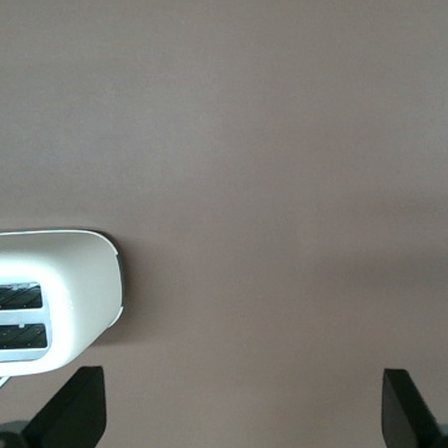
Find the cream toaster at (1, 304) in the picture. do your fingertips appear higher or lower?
lower
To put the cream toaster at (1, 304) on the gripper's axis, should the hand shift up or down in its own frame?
down
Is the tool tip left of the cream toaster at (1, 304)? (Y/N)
N
